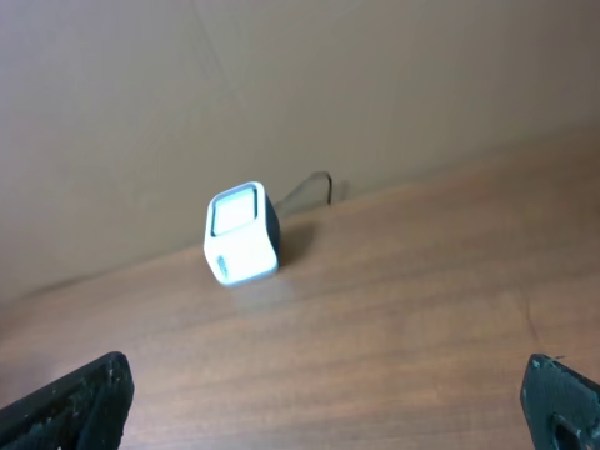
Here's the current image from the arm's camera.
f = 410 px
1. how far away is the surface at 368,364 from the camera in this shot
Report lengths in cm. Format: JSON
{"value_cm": 33.2}
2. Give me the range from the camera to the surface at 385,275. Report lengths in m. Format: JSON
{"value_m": 0.429}
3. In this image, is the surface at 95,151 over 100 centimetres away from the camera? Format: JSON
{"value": false}
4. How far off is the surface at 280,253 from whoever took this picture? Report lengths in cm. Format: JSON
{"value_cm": 57.5}
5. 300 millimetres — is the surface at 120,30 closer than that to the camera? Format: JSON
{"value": false}
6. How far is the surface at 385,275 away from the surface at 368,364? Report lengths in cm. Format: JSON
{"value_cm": 12.0}
